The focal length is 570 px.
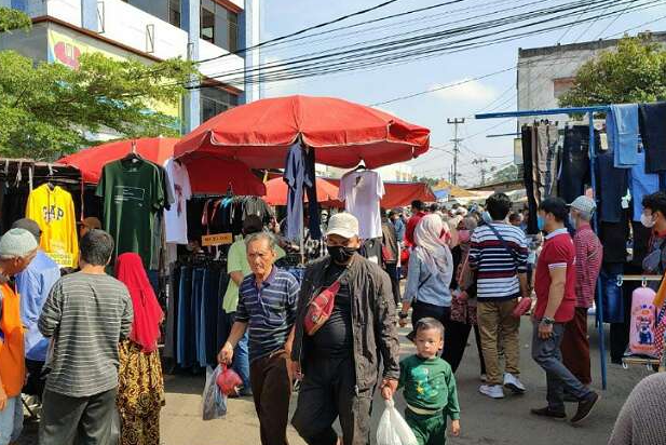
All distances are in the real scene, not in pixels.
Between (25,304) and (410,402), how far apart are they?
9.91 ft

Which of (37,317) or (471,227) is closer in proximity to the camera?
(37,317)

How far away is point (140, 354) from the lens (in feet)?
14.3

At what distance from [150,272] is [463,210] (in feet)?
33.4

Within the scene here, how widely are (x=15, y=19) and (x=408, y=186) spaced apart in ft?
31.0

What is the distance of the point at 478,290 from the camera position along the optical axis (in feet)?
19.4

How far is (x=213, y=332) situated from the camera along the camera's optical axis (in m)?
6.58

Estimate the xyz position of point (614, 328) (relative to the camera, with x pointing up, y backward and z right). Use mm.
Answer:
(-1158, -6171, 3070)

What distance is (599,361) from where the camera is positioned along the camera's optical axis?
750 cm

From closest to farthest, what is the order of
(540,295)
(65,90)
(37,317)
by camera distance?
(37,317), (540,295), (65,90)

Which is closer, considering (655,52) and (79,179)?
(79,179)

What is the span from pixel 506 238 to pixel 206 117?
59.9 feet

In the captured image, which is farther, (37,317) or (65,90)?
(65,90)

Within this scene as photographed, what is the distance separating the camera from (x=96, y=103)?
38.8ft

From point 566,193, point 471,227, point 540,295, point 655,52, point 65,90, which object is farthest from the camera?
point 655,52

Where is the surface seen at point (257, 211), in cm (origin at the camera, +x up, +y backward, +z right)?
(14, -698, -93)

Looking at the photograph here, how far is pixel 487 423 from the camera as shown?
5.30m

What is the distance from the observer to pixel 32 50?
48.7ft

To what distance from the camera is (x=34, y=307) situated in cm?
443

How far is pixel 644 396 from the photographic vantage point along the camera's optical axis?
1517mm

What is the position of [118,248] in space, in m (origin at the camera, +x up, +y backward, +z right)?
(-0.29, -6.23, -2.35)

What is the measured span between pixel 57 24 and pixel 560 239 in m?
14.5

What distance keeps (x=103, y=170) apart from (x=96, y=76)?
6.39 meters
